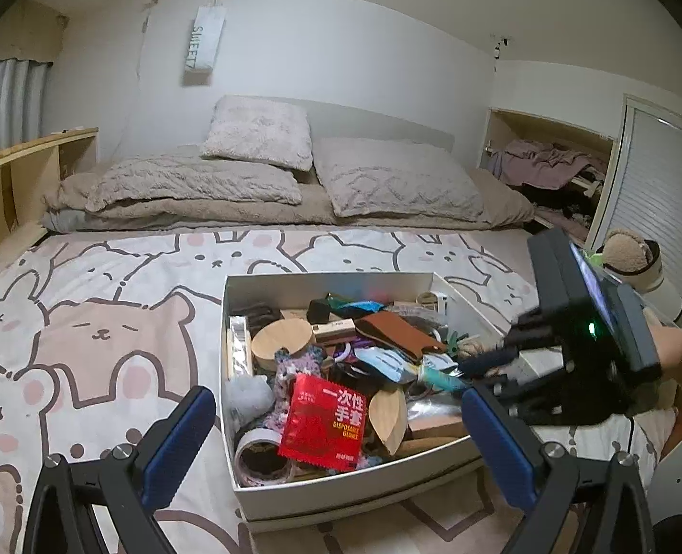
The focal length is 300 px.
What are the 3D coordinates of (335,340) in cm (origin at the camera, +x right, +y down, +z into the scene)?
(-0.6, 7.1, 32.4)

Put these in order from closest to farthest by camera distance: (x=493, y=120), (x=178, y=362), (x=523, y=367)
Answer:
(x=523, y=367) → (x=178, y=362) → (x=493, y=120)

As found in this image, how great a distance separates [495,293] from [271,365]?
1.966 feet

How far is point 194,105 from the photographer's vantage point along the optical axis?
3.073ft

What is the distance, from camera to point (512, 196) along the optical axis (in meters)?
1.201

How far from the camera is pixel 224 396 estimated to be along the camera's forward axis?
19.6 centimetres

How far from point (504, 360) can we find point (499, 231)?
112.1cm

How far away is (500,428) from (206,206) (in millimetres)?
842

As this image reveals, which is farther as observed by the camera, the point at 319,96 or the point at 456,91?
the point at 456,91

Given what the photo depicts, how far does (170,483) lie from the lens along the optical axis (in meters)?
0.063

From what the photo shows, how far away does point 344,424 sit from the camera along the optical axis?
0.652ft

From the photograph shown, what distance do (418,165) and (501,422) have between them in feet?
3.764

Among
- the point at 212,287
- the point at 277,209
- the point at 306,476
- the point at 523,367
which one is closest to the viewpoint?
the point at 306,476

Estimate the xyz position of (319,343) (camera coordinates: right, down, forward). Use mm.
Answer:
(-24, 74, 319)

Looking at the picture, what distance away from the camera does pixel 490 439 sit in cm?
7.8

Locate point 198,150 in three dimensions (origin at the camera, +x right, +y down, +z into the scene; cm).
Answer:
(-49.6, -45.5, 88.0)

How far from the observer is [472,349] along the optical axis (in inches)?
12.14

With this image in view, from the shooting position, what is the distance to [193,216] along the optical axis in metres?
0.740

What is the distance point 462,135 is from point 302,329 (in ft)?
5.165

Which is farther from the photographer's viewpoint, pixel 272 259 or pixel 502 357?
pixel 272 259

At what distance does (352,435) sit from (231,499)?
0.142m

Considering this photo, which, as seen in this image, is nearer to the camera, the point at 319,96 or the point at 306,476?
the point at 306,476

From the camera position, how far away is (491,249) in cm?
91.4
